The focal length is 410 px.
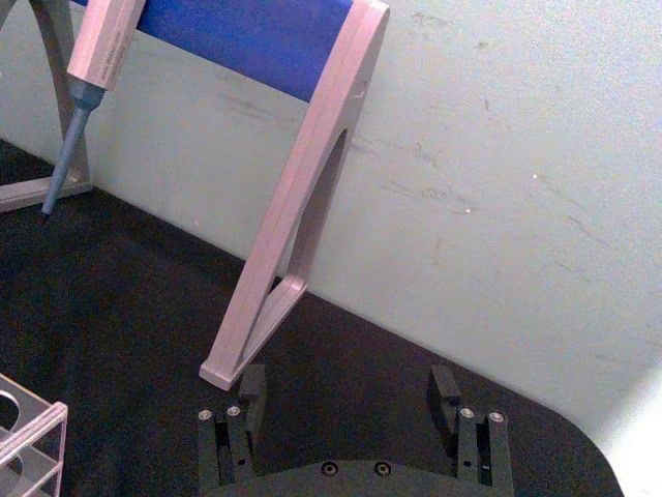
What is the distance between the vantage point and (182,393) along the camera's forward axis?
0.284m

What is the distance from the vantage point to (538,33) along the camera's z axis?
1.056 ft

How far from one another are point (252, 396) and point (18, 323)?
240mm

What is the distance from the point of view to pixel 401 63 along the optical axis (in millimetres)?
355

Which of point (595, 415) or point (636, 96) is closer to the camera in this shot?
point (636, 96)

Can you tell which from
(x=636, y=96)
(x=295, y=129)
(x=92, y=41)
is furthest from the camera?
(x=295, y=129)

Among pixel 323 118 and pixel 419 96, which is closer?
pixel 323 118

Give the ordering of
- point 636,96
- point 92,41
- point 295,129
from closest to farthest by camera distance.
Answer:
point 92,41
point 636,96
point 295,129

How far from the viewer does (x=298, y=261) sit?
0.406m

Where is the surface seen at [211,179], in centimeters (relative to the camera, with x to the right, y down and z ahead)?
(-12.9, -7.6, 44.6)

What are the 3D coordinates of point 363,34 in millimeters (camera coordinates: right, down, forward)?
(21, -131, 247)

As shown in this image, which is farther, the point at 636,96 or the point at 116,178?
the point at 116,178

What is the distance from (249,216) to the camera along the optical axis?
44.9cm

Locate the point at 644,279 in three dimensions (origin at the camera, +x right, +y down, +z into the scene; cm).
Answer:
(28.4, 2.7, 36.2)

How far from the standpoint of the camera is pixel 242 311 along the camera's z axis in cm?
28.5

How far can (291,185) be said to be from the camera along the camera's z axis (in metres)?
0.267

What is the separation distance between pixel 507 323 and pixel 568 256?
87 mm

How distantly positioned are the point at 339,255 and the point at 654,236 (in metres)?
0.283

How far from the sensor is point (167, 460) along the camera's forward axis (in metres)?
0.242

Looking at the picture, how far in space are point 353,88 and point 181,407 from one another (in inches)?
9.44

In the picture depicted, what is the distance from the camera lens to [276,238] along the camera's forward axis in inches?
10.73

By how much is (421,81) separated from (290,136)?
13.5 cm

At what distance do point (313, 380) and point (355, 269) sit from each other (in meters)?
0.134
